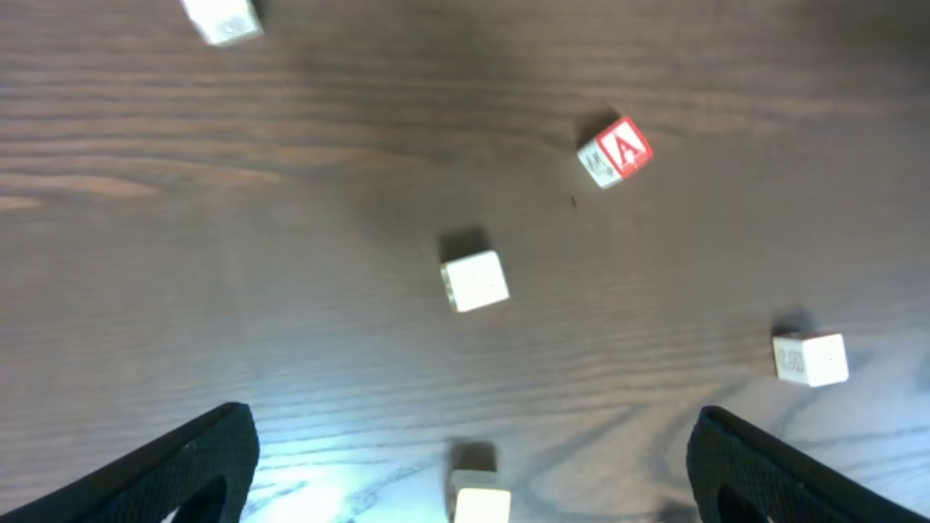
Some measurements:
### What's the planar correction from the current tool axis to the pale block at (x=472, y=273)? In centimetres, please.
Move 0.3 cm right and 5.4 cm down.

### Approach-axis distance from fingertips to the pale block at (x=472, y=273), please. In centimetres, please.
Looks like 17.2 cm.

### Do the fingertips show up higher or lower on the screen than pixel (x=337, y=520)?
The fingertips are higher in the image.

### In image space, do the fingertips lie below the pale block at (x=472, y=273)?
Yes.

